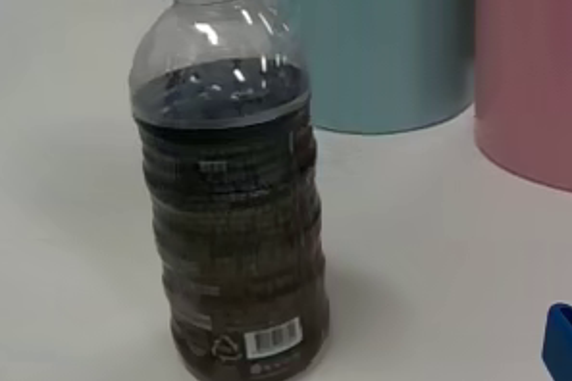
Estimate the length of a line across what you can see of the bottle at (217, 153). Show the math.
Physical size ≈ 6.4 cm
Edges: (144, 166), (313, 138)
Size in pixels = √((313 − 144)² + (166 − 138)²) = 171 px
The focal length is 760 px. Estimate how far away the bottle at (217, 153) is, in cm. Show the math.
Depth = focal length × physical size ÷ size in pixels = 760 × 6.4 ÷ 171 = 28.4 cm
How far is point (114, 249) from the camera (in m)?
0.412
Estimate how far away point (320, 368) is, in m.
0.317
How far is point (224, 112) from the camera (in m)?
0.259
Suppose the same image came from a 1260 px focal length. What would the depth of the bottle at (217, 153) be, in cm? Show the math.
Depth = focal length × physical size ÷ size in pixels = 1260 × 6.4 ÷ 171 = 47.2 cm
